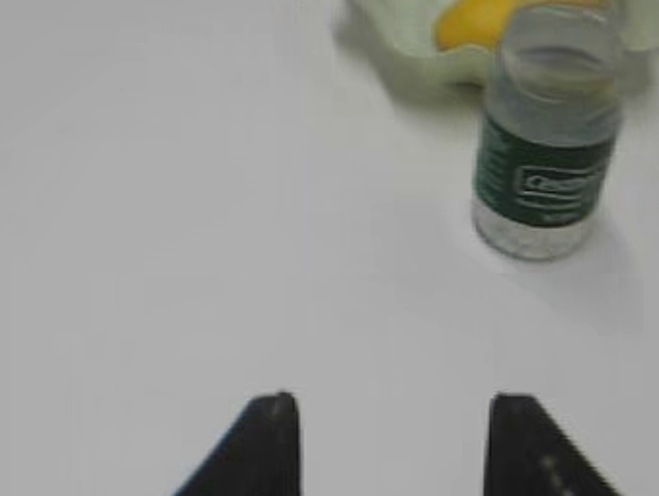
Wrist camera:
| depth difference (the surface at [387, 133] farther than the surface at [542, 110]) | 5.0 inches |
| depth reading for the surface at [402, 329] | 17.2 inches |
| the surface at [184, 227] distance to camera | 18.6 inches |
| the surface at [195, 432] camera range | 15.7 inches |
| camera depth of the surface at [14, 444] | 15.5 inches |
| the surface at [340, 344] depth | 16.9 inches |
